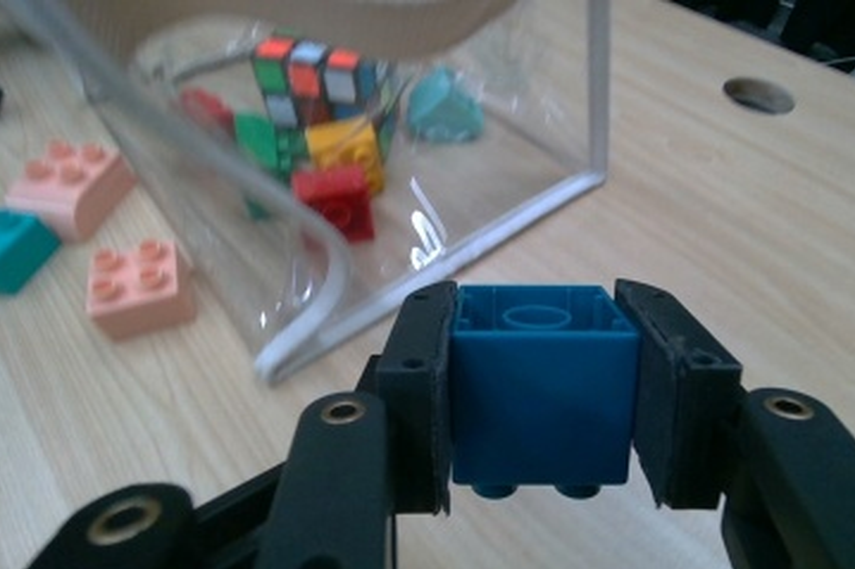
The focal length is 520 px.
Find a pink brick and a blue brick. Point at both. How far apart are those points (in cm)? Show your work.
Pink brick: at (75, 184), depth ≈ 23.4 cm
Blue brick: at (25, 244), depth ≈ 21.7 cm
Difference in the image plane ≈ 2.9 cm
Depth difference = 23.4 - 21.7 = 1.7 cm
Straight-line distance = √(difference in the image plane² + depth difference²) = √(2.9² + 1.7²) = 3.4 cm
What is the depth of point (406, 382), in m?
0.070
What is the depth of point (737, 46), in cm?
41.3
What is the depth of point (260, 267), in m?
0.234
